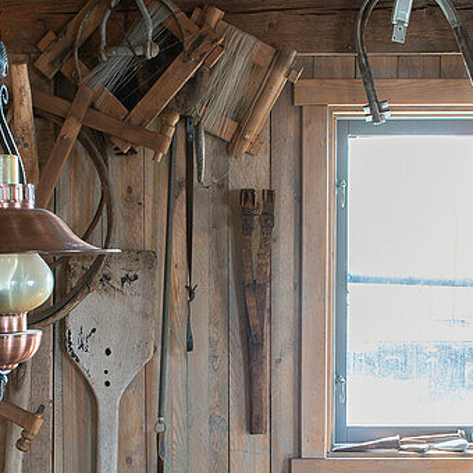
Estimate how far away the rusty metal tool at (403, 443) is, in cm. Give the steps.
Edge pixels: (331, 449), (469, 440)
Actual size across the view ≈ 39.9 cm
Size in the image = √((469 - 331)² + (449 - 440)²) = 138 px
Focal length ≈ 1130 px
Distance = focal length · actual size / size in the image = 1130 · 39.9 / 138 = 326.7 cm
